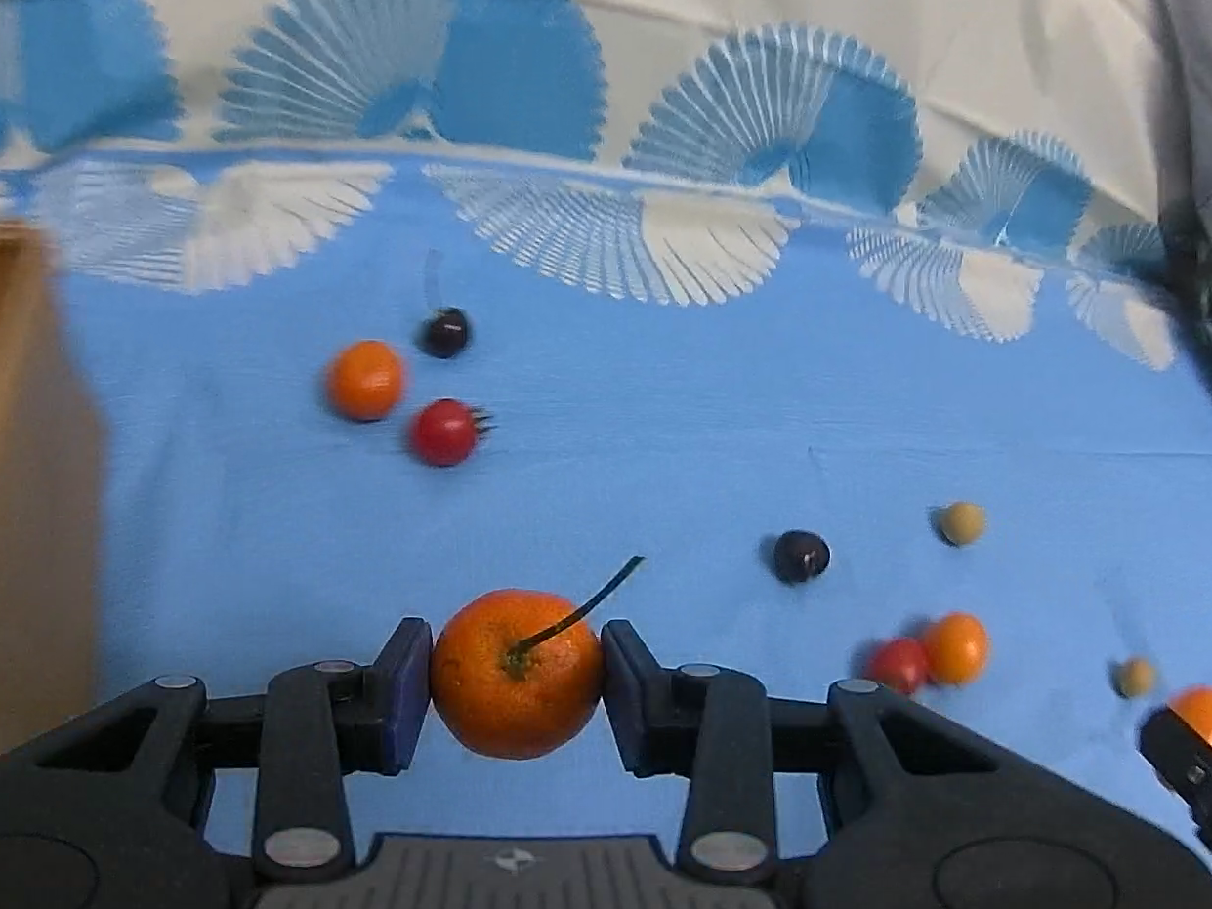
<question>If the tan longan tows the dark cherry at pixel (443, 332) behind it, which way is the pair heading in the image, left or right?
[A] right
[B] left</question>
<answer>[A]</answer>
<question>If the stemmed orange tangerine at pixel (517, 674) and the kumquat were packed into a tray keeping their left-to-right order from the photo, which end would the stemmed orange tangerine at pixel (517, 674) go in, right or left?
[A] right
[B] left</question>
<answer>[B]</answer>
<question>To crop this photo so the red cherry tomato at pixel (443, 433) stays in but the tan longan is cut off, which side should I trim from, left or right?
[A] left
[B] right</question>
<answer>[B]</answer>
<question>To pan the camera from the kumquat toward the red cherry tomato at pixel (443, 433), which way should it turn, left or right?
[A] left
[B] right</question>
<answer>[A]</answer>
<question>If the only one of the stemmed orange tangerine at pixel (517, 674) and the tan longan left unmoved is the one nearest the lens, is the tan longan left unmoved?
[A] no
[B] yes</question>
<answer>[A]</answer>
